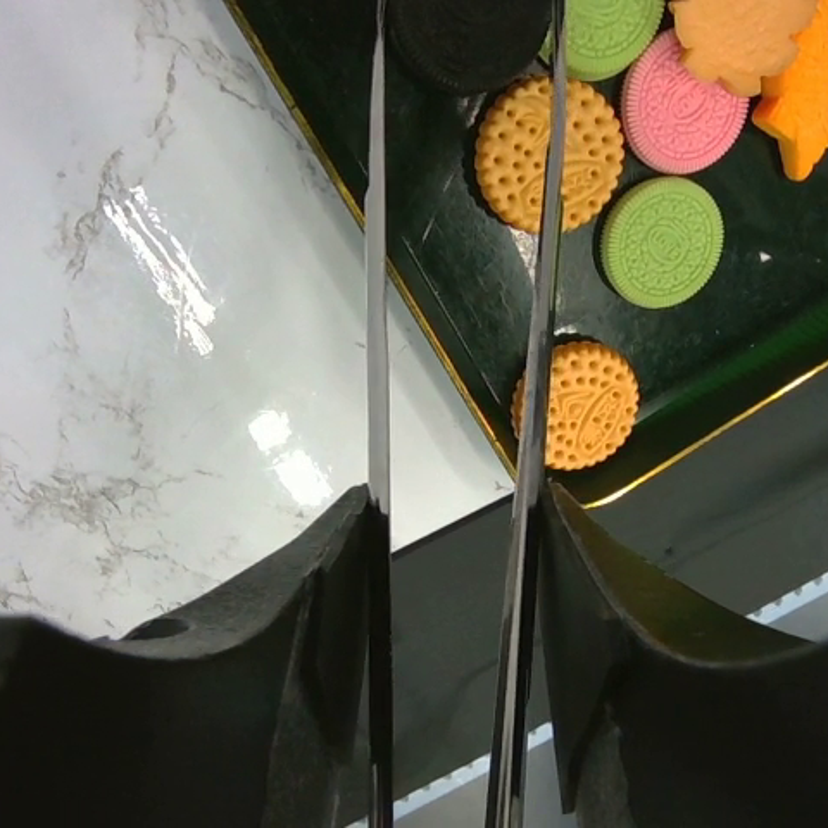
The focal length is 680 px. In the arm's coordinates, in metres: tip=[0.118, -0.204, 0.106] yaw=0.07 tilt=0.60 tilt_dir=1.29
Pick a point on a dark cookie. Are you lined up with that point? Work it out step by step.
Dark cookie: at (468, 43)
Spot straight below the gripper: (392, 384)
Error right in the image: about 0.021 m
Error up in the image: about 0.105 m
Image right, in the arm's axes = (cos(yaw), sin(yaw)) = (cos(0.07), sin(0.07)) = (0.998, 0.070)
Image up, in the arm's axes = (-sin(yaw), cos(yaw)) = (-0.070, 0.998)
Move = error right * image right + error up * image up = 0.021 * (0.998, 0.070) + 0.105 * (-0.070, 0.998) = (0.014, 0.106) m
Goal = tip + move = (0.118, -0.204) + (0.014, 0.106) = (0.132, -0.098) m
Length of the move = sqrt(0.014^2 + 0.106^2) = 0.107 m
Lined up (within 0.02 m)? 0.107 >= 0.02, so no
